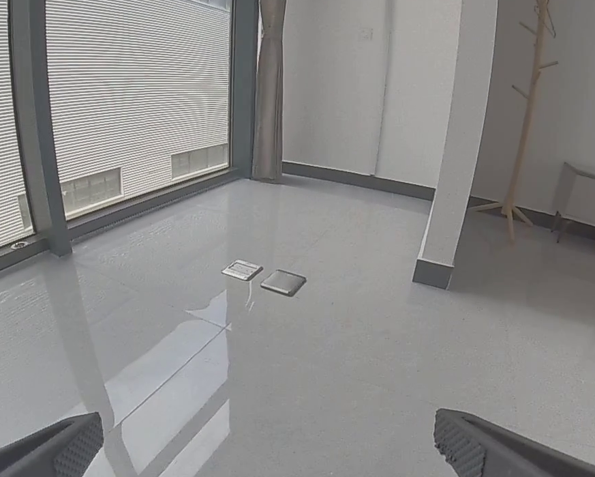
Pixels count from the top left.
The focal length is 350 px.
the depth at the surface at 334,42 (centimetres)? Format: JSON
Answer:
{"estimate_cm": 226.1}
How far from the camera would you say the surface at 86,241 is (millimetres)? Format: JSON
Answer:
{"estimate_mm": 1367}
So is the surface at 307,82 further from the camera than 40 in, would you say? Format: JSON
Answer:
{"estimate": true}
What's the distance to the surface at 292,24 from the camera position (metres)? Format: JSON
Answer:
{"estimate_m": 2.306}
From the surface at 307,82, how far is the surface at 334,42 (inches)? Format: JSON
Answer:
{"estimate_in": 13.7}
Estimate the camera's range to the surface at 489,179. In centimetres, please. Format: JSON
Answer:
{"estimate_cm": 216.6}
